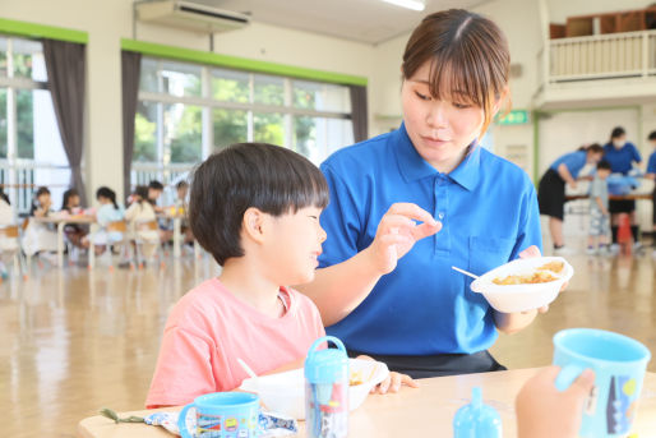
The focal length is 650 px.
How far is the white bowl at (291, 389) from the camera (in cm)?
94.6
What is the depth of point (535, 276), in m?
1.27
